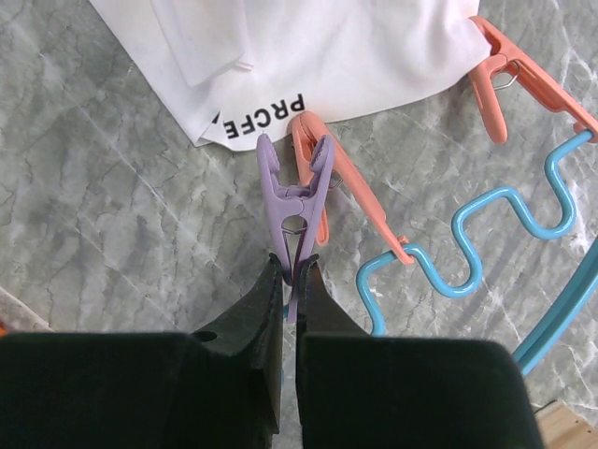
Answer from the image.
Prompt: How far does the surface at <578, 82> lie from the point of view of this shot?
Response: 8 in

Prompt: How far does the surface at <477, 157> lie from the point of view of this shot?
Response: 8 in

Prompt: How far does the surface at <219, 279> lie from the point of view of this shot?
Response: 7 in

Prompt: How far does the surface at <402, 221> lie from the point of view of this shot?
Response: 8 in

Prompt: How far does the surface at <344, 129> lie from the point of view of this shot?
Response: 7 in

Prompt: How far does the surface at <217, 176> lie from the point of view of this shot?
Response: 7 in

